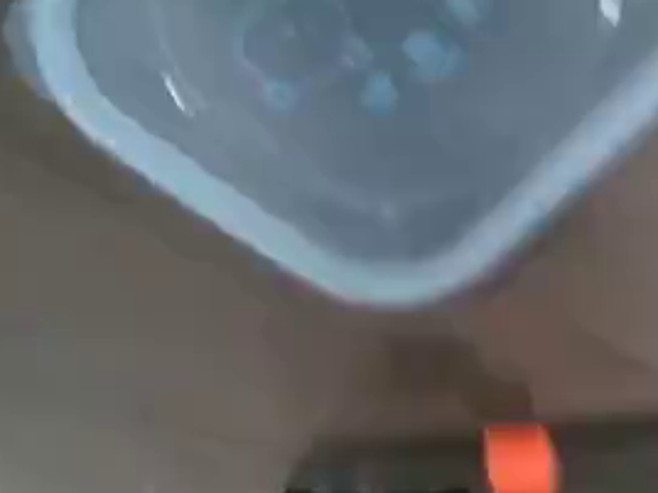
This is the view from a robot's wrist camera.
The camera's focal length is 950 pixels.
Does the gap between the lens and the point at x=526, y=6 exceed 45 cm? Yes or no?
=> no
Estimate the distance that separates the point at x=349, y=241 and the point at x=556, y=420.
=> about 7.7 cm
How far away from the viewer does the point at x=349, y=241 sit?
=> about 22.2 cm
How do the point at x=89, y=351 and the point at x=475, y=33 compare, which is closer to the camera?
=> the point at x=475, y=33
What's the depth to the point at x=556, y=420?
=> about 24.8 cm
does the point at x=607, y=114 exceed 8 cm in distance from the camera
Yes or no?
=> yes
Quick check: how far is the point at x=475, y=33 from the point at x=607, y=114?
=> about 3.3 cm
